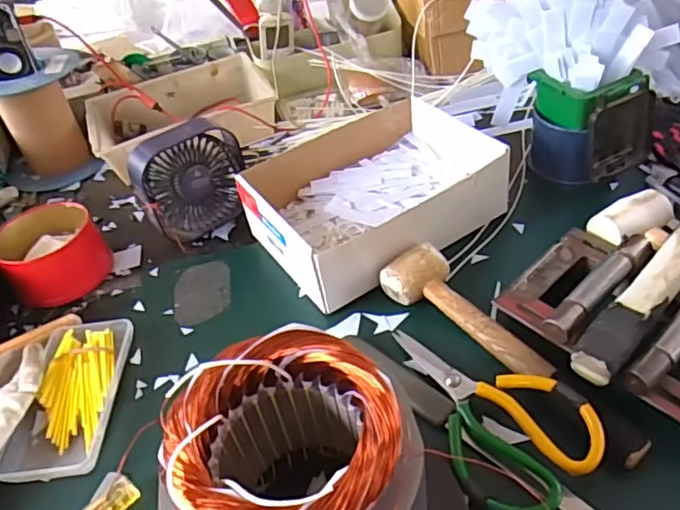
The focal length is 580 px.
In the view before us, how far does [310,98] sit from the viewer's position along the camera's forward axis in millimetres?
874

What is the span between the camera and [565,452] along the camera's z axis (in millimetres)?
408

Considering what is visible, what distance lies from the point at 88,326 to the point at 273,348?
1.001 ft

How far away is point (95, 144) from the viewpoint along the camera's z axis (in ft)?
2.534

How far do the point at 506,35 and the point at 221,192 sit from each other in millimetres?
358

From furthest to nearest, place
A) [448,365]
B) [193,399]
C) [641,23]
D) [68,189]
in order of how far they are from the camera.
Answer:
[68,189], [641,23], [448,365], [193,399]

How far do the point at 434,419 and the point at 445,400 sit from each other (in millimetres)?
19

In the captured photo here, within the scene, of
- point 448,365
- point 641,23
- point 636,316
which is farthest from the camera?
point 641,23

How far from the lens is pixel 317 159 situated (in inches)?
26.66

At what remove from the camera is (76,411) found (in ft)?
1.676

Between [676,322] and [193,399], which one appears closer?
[193,399]

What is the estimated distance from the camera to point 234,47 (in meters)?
0.995

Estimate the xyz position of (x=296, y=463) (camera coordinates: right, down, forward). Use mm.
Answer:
(-32, 155, 433)

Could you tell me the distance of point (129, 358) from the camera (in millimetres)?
562

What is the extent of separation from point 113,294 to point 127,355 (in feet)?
0.328

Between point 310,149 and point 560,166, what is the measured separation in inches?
11.11

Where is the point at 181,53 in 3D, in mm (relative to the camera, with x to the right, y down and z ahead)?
(-255, -326, 947)

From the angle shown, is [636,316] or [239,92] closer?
[636,316]

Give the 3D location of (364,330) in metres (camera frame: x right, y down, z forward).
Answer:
(0.023, 0.070, 0.541)

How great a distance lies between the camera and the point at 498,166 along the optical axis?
58.1 cm

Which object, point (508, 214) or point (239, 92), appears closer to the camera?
point (508, 214)

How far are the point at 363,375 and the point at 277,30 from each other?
2.026 feet

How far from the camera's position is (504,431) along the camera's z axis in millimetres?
442
